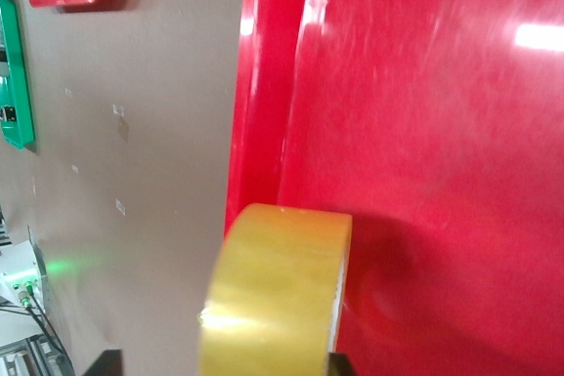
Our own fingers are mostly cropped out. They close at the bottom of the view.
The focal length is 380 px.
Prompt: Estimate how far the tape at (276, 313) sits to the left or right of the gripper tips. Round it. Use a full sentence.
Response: Seen from the wrist camera, the tape at (276, 313) is offset from the fingertips by 2 cm right.

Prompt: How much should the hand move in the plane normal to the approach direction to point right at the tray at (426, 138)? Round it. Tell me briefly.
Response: Move 10 cm right and 10 cm up.

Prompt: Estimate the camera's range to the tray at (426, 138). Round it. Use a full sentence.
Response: The camera sees the tray at (426, 138) at a depth of 18 cm.

